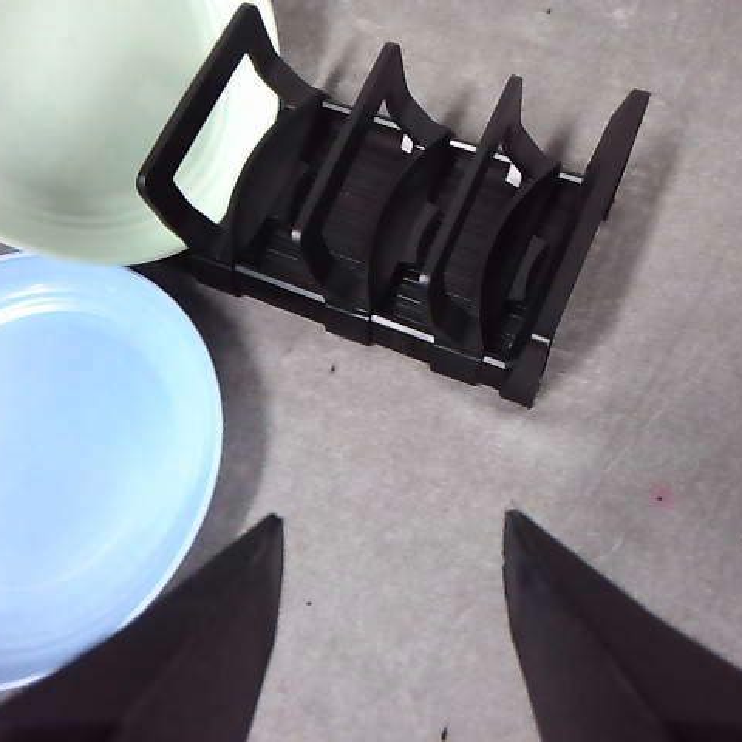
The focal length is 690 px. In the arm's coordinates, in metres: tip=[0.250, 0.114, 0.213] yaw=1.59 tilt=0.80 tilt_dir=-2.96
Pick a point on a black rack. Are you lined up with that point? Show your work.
Black rack: at (436, 248)
Spot straight below the gripper: (457, 617)
Gap right in the picture ≈ 0.000 m
Gap up in the picture ≈ 0.127 m
Picture right, in the arm's axes = (cos(yaw), sin(yaw)) = (cos(1.59), sin(1.59)) = (-0.019, 1.000)
Picture up, in the arm's axes = (-sin(yaw), cos(yaw)) = (-1.000, -0.019)
Move = gap right * picture right + gap up * picture up = 0.000 * (-0.019, 1.000) + 0.127 * (-1.000, -0.019) = (-0.127, -0.002) m
Goal = tip + move = (0.250, 0.114) + (-0.127, -0.002) = (0.123, 0.112) m
Length of the move = sqrt((-0.127)^2 + (-0.002)^2) = 0.127 m
Lined up (within 0.02 m)? 0.127 >= 0.02, so no
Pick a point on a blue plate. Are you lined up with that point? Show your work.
Blue plate: at (53, 410)
Spot straight below the gripper: (457, 617)
Gap right in the picture ≈ -0.191 m
Gap up in the picture ≈ 0.094 m
Picture right, in the arm's axes = (cos(yaw), sin(yaw)) = (cos(1.59), sin(1.59)) = (-0.019, 1.000)
Picture up, in the arm's axes = (-sin(yaw), cos(yaw)) = (-1.000, -0.019)
Move = gap right * picture right + gap up * picture up = -0.191 * (-0.019, 1.000) + 0.094 * (-1.000, -0.019) = (-0.090, -0.193) m
Goal = tip + move = (0.250, 0.114) + (-0.090, -0.193) = (0.160, -0.079) m
Length of the move = sqrt((-0.090)^2 + (-0.193)^2) = 0.213 m
Lined up (within 0.02 m)? 0.213 >= 0.02, so no
